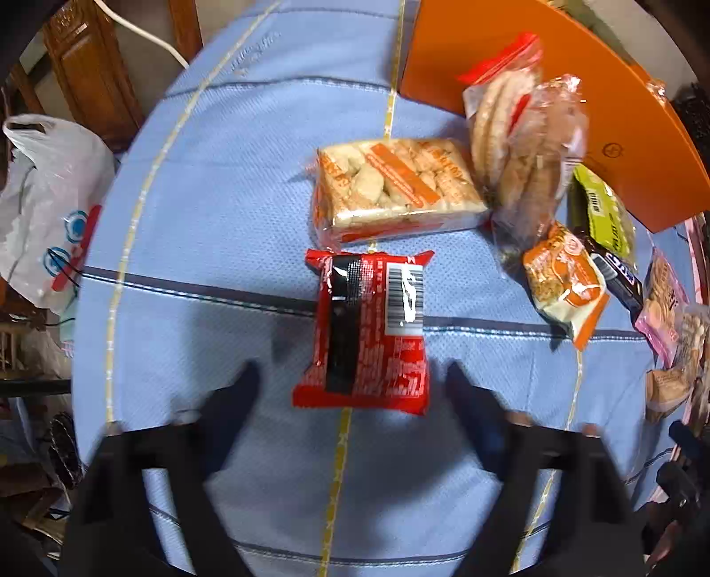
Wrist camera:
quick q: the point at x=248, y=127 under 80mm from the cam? nope
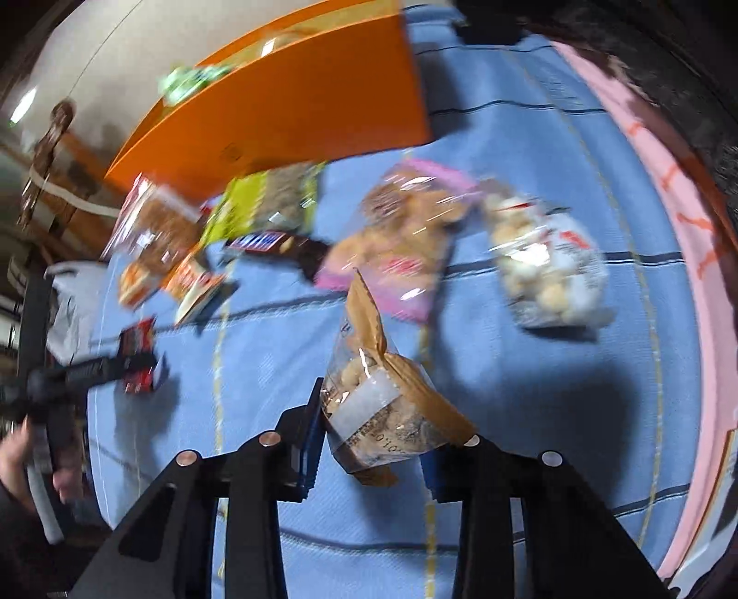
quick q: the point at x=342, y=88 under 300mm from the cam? yep
